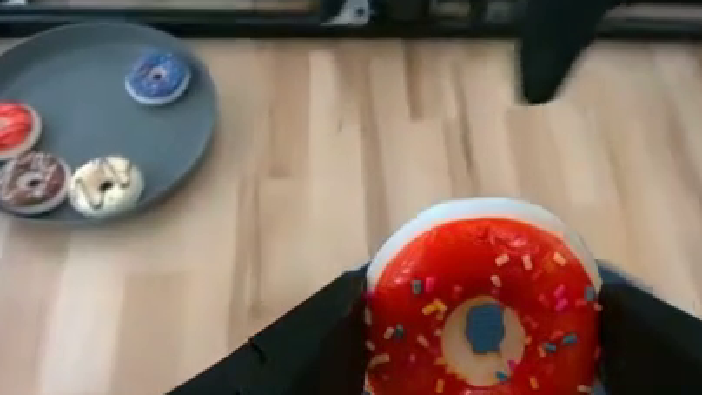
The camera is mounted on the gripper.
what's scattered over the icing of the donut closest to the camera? small multicolored sprinkles
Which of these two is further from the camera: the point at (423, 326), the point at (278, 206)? the point at (278, 206)
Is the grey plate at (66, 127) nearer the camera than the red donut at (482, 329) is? no
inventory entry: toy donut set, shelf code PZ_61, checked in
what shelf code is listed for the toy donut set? PZ_61
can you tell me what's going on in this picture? a big red-iced toy-looking donut is right by the dark gripper, above a wood-grain table with a plate of smaller donuts off to the left.
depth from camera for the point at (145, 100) about 19.4 inches
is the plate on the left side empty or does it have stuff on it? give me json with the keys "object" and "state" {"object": "plate on the left", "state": "has stuff on it"}
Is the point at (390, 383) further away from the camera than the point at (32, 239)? no
